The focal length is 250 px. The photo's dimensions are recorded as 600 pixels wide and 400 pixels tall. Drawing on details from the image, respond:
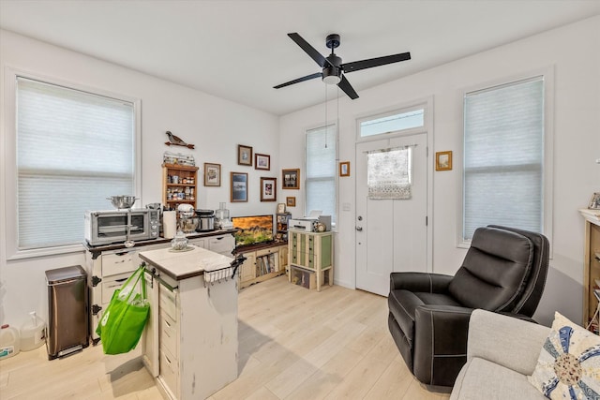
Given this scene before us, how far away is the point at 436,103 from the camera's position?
2.99 m

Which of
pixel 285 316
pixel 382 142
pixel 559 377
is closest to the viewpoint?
pixel 559 377

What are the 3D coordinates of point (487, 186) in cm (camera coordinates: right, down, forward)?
(199, -14, 270)

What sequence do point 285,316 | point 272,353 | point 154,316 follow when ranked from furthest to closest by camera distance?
point 285,316
point 272,353
point 154,316

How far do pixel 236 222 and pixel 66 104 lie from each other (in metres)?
2.38

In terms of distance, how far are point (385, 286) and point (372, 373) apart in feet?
5.13

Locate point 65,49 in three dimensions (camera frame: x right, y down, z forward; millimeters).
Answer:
(-2394, -1539, 2586)

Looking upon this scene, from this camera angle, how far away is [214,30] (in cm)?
231

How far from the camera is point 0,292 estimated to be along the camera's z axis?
2.29 meters

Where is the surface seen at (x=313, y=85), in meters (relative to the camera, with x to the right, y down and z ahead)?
(0.18, -1.55, 3.44)

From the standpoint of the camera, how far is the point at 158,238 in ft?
9.39

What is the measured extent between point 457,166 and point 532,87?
3.08ft

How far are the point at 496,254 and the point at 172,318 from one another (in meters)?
2.44

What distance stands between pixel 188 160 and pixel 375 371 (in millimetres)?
3241

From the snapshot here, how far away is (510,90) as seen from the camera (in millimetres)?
2545

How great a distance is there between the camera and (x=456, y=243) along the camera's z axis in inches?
113

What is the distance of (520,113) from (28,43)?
188 inches

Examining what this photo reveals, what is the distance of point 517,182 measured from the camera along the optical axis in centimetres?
253

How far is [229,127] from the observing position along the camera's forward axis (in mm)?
4031

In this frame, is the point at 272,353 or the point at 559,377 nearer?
the point at 559,377

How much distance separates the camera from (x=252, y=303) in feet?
10.7

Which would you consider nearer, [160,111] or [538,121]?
[538,121]
